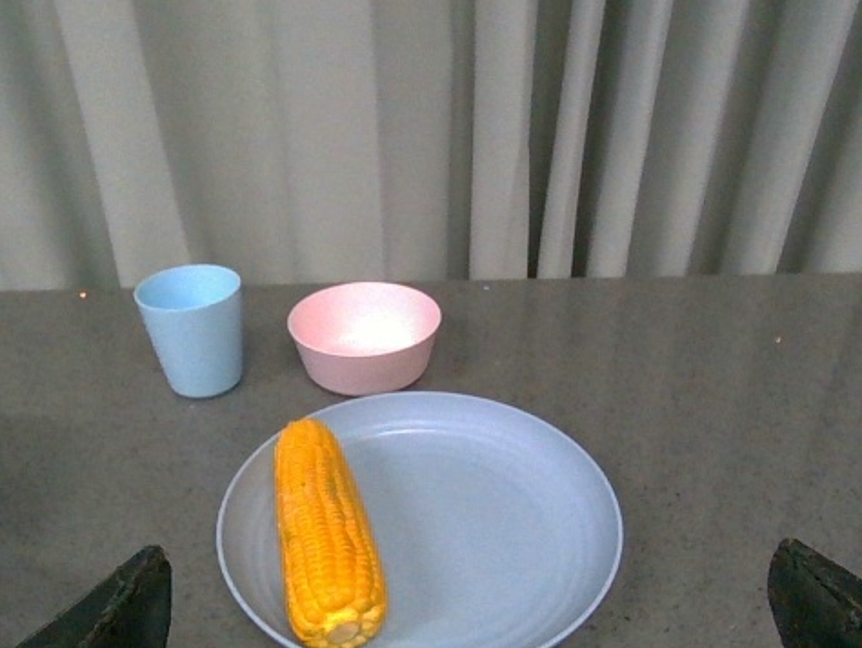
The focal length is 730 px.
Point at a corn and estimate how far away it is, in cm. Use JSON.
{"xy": [326, 530], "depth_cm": 36.0}
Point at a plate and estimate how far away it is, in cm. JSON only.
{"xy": [499, 521], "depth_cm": 42.3}
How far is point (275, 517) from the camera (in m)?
0.41
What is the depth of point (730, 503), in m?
0.44
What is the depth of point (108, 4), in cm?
55.8
